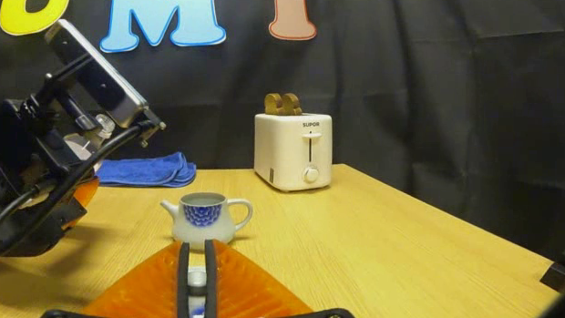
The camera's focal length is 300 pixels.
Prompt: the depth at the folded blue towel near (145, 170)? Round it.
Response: That's 0.59 m.

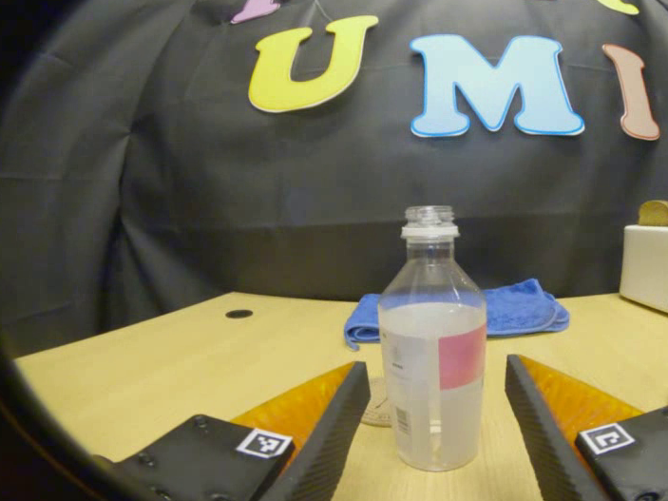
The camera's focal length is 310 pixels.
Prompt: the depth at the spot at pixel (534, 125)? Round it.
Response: That's 0.46 m.

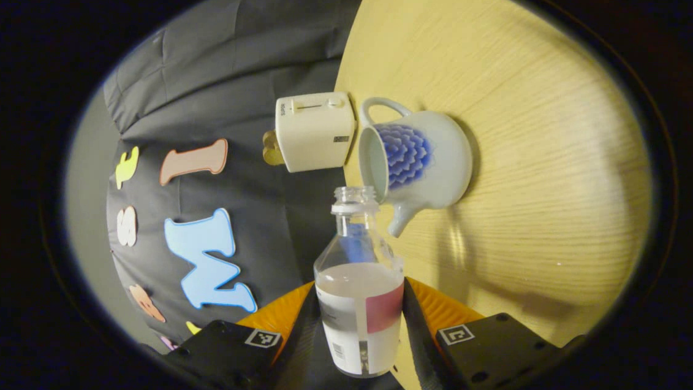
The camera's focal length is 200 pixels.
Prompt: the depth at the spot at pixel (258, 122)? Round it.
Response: That's 0.61 m.

